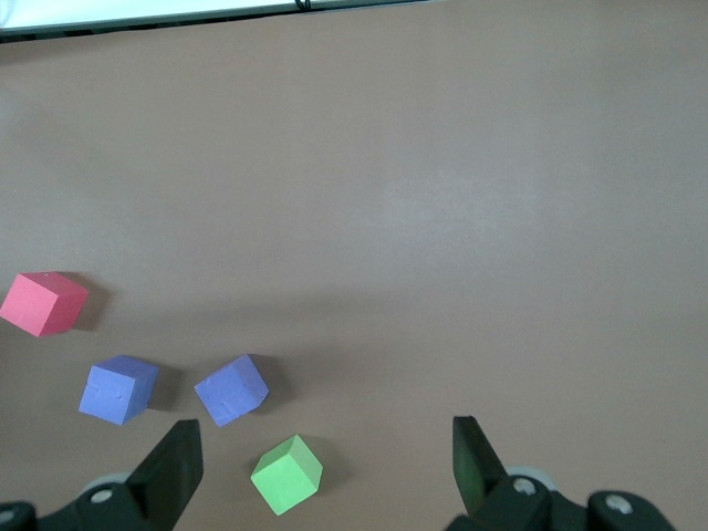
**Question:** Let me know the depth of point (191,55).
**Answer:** roughly 56.6 cm

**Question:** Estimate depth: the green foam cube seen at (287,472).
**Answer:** roughly 51.8 cm

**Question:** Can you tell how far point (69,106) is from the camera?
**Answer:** roughly 57.9 cm

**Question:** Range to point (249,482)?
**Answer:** roughly 58.4 cm

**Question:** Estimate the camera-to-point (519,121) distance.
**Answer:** roughly 54.5 cm

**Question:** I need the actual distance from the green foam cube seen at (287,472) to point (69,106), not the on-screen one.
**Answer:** roughly 56.5 cm

